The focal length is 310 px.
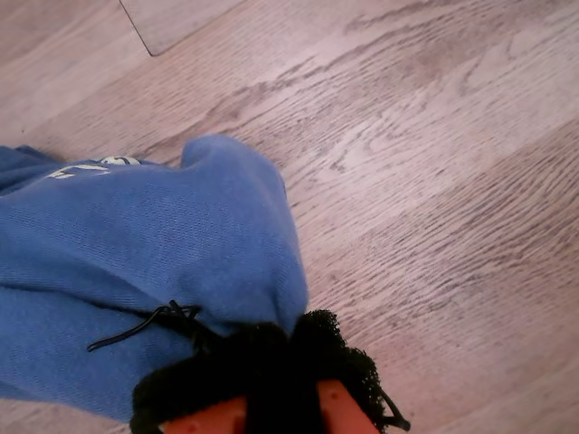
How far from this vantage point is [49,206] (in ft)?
0.425

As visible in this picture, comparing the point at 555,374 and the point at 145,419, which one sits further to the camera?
the point at 555,374

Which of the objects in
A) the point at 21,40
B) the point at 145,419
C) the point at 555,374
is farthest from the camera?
the point at 21,40

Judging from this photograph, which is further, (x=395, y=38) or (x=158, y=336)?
(x=395, y=38)

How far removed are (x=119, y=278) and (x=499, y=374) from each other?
0.825 ft

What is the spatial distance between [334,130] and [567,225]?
0.172 metres

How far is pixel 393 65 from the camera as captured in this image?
9.05 inches

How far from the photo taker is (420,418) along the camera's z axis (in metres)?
0.217

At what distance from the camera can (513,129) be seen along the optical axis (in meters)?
0.214

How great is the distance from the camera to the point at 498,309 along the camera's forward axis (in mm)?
211

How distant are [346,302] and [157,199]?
0.528 ft

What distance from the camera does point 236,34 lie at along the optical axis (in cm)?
25.8

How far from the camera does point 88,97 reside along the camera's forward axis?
0.277 meters

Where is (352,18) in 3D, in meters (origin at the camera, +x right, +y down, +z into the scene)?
(0.069, -0.153, 0.239)

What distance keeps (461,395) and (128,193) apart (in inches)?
9.90

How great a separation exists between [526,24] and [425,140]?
11.0cm

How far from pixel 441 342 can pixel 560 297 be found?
0.279 ft

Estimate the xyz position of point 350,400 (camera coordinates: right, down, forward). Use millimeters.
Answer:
(22, 46, 77)

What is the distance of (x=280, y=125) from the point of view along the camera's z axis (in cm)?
24.0

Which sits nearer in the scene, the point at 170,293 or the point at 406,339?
the point at 170,293

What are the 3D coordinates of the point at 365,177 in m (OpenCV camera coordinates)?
(0.075, -0.029, 0.228)

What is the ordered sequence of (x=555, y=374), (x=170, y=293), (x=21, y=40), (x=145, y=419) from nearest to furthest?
(x=145, y=419) → (x=170, y=293) → (x=555, y=374) → (x=21, y=40)

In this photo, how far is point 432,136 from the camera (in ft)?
0.728
